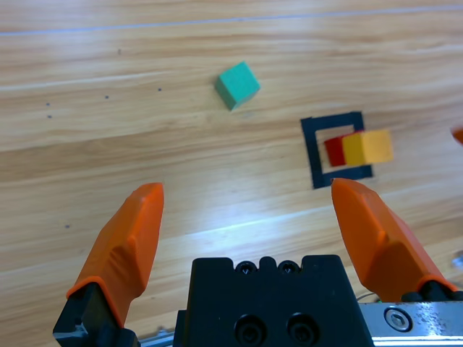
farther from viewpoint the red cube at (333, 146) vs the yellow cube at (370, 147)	The red cube
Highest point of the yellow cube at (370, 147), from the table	3 in
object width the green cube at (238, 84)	2 in
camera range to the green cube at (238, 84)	14 in
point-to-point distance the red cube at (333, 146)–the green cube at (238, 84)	6 in
